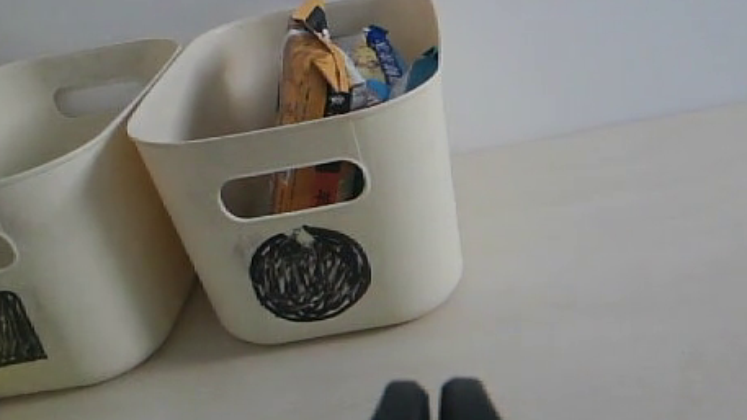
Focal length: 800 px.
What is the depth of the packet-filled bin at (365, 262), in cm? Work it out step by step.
Actual size ≈ 16.0 cm
Opposite edges: (163, 197), (448, 149)
Size in the image = sqrt((448 - 163)^2 + (197 - 149)^2) = 289 px
Distance = focal length * actual size / size in the image = 800 * 16.0 / 289 = 44.3 cm
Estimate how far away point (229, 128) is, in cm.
60.4
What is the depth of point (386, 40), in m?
0.57
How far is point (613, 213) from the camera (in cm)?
56.7
